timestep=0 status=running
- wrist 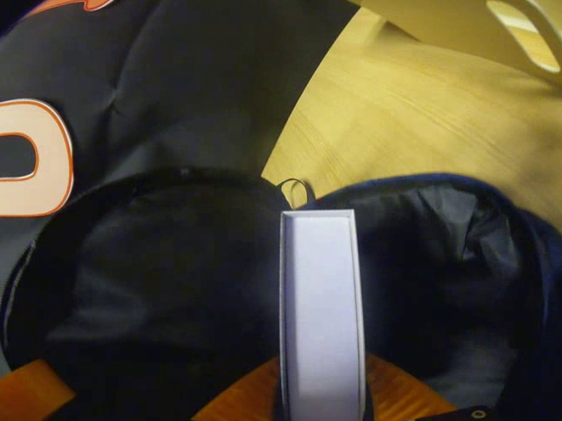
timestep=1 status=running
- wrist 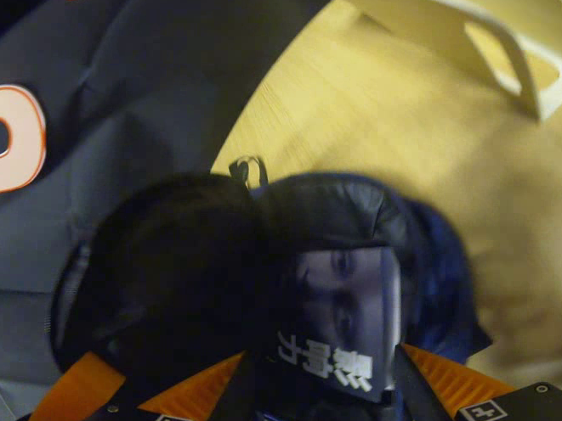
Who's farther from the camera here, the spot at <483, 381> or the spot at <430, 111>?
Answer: The spot at <430, 111>.
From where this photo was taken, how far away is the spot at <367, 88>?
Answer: 11.3 inches.
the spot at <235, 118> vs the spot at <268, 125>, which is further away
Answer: The spot at <235, 118>.
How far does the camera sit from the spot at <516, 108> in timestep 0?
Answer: 6.0 inches.
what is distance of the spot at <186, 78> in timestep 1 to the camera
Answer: 16.4 inches.
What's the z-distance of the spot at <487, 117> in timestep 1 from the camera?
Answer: 6.9 inches.
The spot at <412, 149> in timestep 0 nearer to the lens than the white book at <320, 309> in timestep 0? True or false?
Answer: False.
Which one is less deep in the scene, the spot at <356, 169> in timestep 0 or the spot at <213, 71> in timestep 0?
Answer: The spot at <356, 169> in timestep 0.
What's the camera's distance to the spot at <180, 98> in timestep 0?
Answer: 15.7 inches.
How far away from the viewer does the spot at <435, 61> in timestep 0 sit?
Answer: 9.1 inches.
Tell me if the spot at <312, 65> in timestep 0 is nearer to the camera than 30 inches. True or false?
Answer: True.
